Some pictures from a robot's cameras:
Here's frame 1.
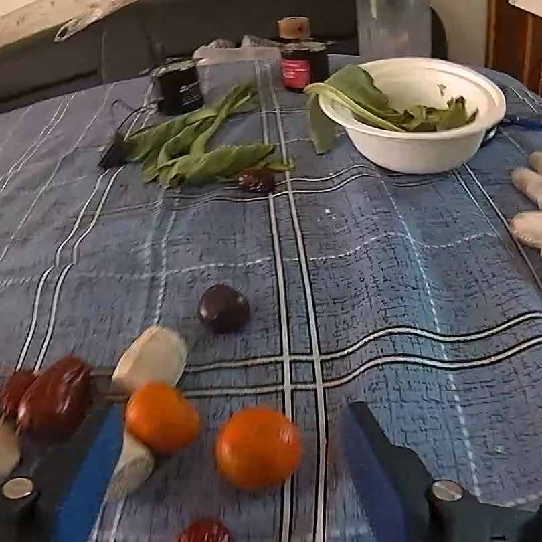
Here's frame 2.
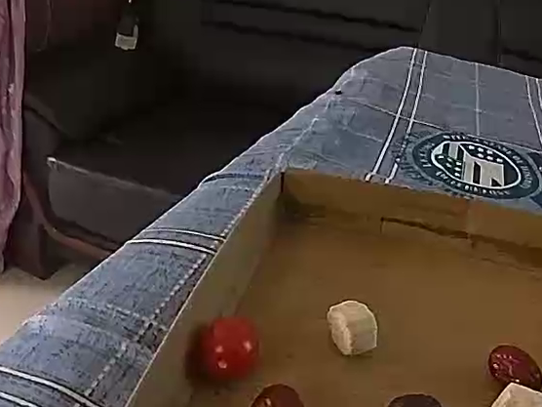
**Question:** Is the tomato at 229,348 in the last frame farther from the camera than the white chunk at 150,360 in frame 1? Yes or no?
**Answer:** yes

